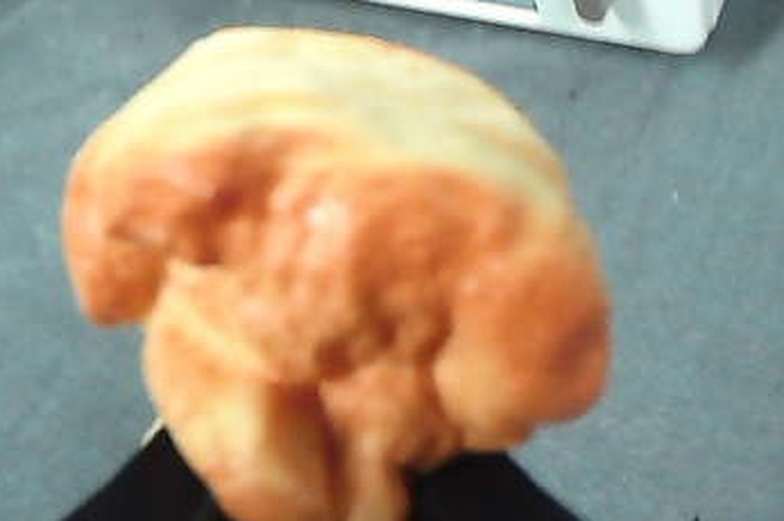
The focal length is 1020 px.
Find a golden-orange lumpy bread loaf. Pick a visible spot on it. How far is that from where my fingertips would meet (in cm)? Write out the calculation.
Where the fingertips would meet: pixel (323, 366), depth ≈ 12.3 cm
Golden-orange lumpy bread loaf: pixel (341, 272), depth ≈ 7.9 cm
Ahead = object depth - fingertip depth = 7.9 - 12.3 = -4.4 cm
Right of the fingertips ≈ 0.1 cm
Down from the fingertips ≈ -1.8 cm
Straight-line distance = √(ahead² + right² + down²) = √((-4.4)² + 0.1² + (-1.8)²) = 4.8 cm
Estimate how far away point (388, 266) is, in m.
0.080
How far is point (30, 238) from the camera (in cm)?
47.9
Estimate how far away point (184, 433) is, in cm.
8.5
